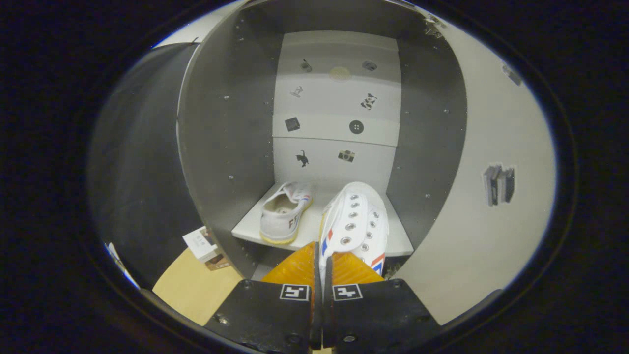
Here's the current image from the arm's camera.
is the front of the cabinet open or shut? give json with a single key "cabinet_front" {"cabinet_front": "open"}
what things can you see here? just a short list two shoes, a grey cabinet with a white shelf, stickers, gripper fingers, a small white and brown box-like item
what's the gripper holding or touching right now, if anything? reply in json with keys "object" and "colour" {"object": "shoe", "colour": "white with blue and red stripes"}
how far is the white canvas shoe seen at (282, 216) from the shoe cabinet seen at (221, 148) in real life About 16.5 cm.
